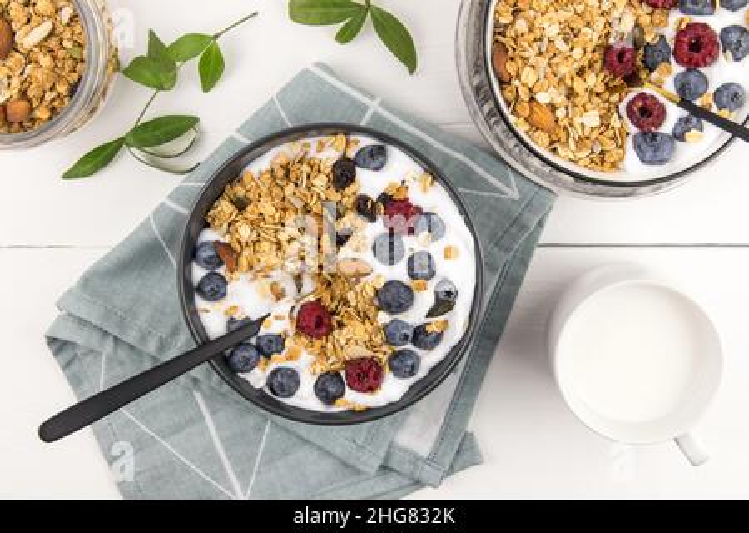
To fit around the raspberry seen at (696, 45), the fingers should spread 2.2 cm.
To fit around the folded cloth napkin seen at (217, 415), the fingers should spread 19.6 cm.
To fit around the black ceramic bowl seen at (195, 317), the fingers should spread 15.1 cm.
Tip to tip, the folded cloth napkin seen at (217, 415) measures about 27.5 cm.
